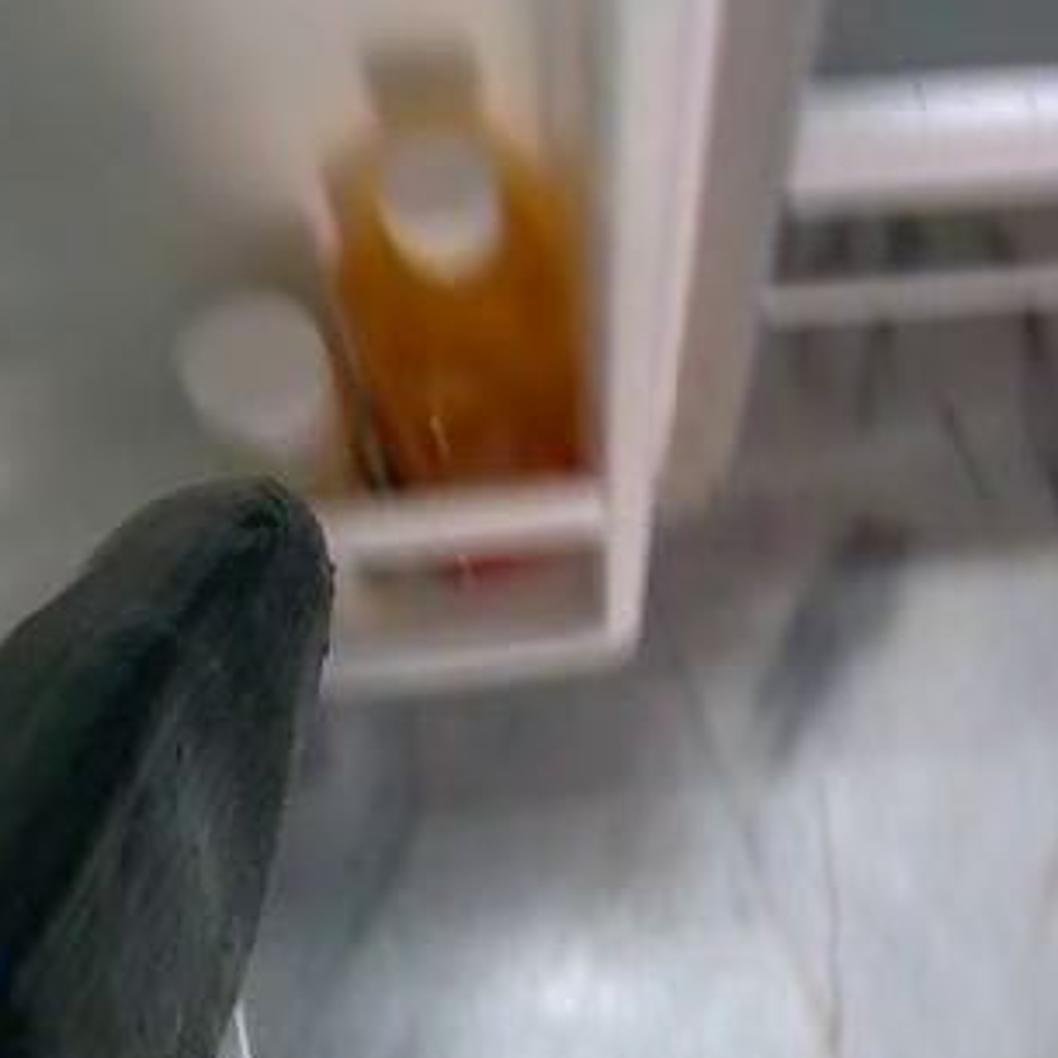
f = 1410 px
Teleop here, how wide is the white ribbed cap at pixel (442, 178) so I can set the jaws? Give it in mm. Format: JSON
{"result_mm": 29}

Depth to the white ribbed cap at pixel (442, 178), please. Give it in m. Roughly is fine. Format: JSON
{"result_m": 0.33}

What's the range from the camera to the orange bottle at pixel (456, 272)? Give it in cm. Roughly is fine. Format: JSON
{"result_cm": 34}

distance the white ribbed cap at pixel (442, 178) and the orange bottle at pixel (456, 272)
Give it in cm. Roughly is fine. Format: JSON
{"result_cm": 2}

